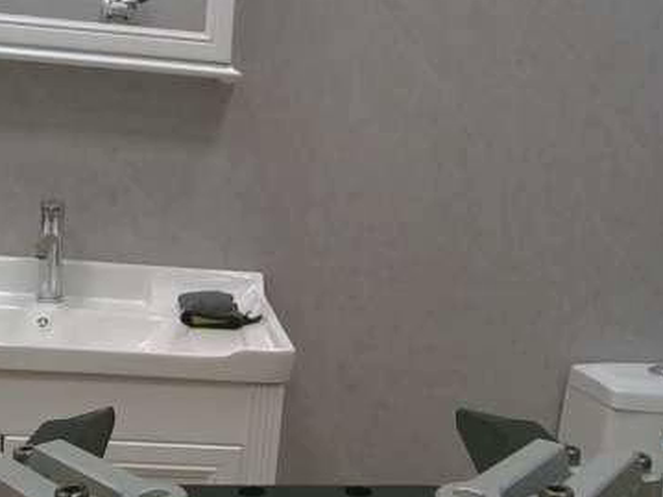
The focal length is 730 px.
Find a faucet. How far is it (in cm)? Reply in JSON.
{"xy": [48, 250], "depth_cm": 130.9}
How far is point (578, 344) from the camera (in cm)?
150.6
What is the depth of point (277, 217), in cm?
142.5
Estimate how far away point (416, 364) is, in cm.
149.2
